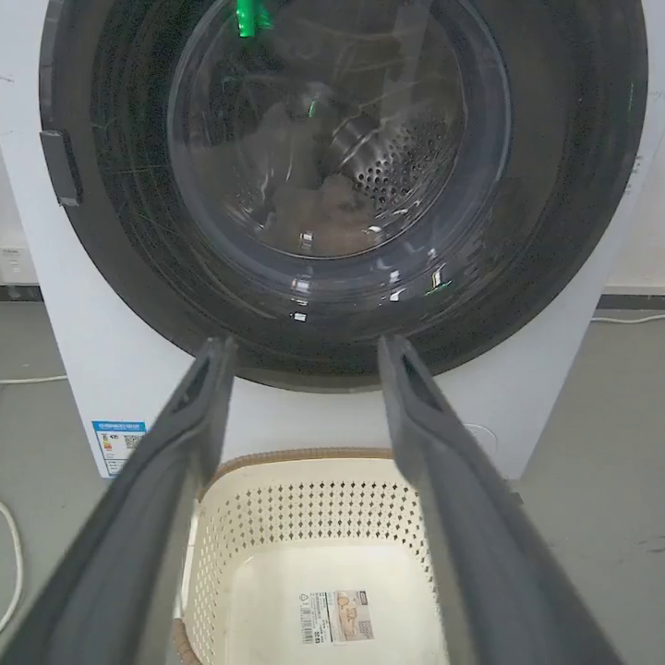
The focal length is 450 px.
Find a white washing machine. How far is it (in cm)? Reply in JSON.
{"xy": [320, 174], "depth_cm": 45.3}
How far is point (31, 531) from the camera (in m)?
0.590
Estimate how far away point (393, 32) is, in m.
0.375
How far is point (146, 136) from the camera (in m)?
0.386
